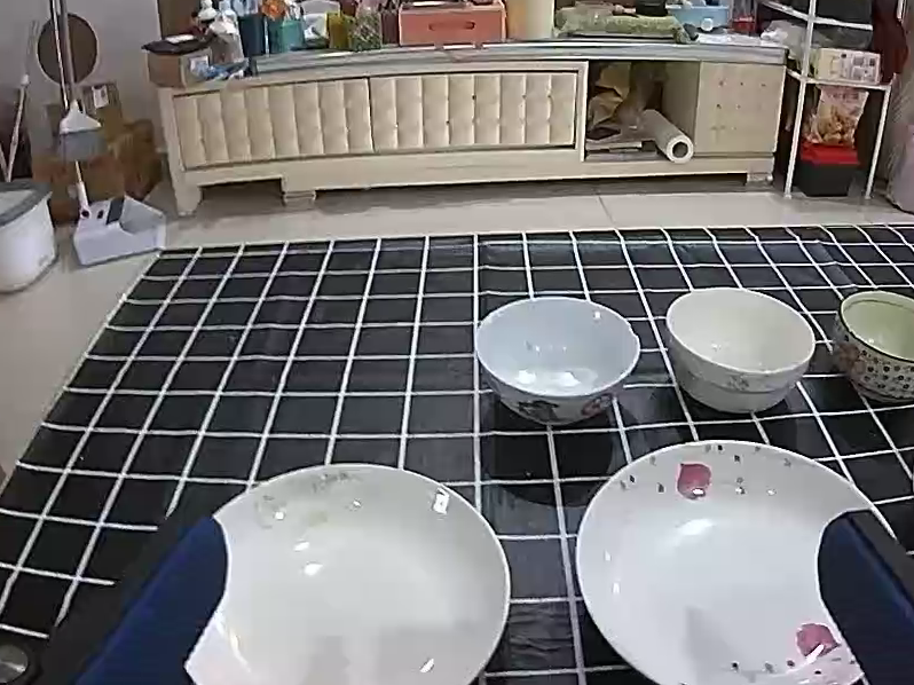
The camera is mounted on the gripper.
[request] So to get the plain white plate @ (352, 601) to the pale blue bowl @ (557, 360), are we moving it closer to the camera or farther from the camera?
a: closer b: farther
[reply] b: farther
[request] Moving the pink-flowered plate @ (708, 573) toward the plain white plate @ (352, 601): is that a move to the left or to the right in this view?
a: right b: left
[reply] b: left
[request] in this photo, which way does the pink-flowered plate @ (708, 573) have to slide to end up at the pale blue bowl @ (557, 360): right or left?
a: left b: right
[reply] a: left
